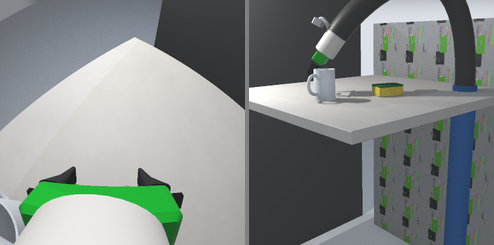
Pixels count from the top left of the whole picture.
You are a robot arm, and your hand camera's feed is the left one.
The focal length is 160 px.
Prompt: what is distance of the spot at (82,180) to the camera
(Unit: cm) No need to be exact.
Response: Around 21cm.

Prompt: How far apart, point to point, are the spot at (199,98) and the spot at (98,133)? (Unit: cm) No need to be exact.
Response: Straight line: 21cm.

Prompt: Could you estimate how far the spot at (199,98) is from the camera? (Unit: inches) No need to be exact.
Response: It's roughly 12in from the lens.

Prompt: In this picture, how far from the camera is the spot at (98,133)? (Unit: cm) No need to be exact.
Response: The camera is 25cm from the spot at (98,133).

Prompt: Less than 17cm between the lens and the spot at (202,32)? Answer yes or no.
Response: No

